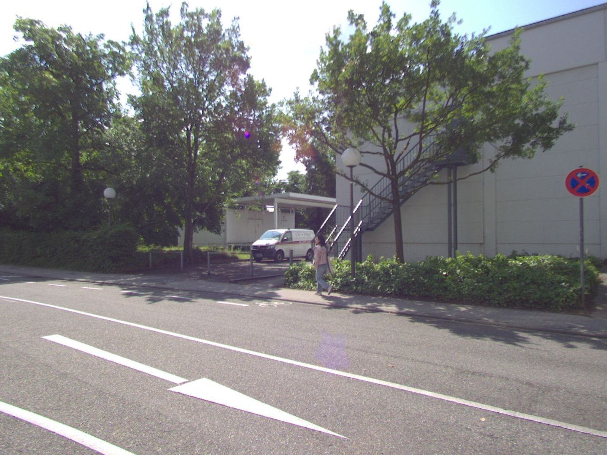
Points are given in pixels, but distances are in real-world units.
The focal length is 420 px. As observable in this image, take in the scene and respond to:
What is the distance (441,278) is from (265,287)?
533 cm

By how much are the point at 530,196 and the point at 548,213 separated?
2.62ft

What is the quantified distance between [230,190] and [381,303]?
1528cm

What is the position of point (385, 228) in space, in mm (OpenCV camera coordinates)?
(3467, 48, 18545)

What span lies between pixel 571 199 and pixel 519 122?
4663 millimetres

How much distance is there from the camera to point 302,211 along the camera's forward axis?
5412 centimetres

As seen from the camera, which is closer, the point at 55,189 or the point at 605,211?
the point at 605,211

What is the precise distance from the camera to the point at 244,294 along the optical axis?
11.9m

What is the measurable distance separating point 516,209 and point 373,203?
5.33m

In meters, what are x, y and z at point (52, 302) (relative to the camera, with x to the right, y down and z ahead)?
(-6.24, 1.81, 9.92)

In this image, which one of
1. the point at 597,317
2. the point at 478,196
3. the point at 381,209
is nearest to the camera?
the point at 597,317

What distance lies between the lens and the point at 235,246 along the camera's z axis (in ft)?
119

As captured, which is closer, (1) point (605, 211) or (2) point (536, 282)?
(2) point (536, 282)

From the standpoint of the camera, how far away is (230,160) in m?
20.9

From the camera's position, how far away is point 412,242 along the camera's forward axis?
17.8 m

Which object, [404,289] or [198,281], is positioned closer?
[404,289]

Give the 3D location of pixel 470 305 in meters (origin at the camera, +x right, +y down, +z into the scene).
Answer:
(3.63, 1.68, 9.65)

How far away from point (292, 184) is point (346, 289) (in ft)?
159

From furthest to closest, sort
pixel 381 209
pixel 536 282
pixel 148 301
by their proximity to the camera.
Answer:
pixel 381 209 > pixel 148 301 > pixel 536 282

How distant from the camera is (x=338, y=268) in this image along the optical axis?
11.1 meters

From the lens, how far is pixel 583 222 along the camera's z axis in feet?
48.3

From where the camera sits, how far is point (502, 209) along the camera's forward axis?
16103 millimetres

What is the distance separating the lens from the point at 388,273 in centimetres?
1142
